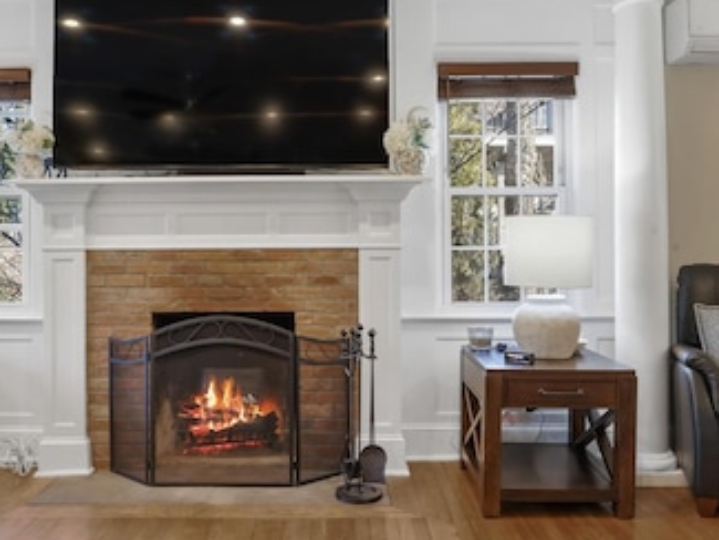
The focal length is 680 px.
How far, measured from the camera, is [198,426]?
3.35m

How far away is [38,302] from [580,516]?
2865 millimetres

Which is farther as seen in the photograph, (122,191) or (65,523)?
(122,191)

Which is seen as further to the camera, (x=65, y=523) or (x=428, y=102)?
(x=428, y=102)

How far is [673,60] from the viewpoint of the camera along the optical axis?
354 centimetres

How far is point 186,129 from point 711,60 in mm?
2743

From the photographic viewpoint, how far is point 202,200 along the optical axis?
3363 mm

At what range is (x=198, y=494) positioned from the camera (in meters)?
3.10

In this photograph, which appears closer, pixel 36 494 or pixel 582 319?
pixel 36 494

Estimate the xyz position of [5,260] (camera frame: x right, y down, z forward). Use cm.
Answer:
(-195, -6, 367)

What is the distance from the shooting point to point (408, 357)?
3.59 metres

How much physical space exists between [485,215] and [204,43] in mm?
1729

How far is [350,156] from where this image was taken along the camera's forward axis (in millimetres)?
3382

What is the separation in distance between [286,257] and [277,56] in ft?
3.32

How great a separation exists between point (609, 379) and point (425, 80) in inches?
68.8

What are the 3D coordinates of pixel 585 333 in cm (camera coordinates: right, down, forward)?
(119, 33, 363)

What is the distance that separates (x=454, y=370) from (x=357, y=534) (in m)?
1.16

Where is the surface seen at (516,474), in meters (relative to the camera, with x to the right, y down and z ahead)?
(0.70, 0.91, 3.07)

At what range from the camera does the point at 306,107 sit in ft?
11.0

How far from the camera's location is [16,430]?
356 cm

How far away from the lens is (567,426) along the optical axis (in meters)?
3.63
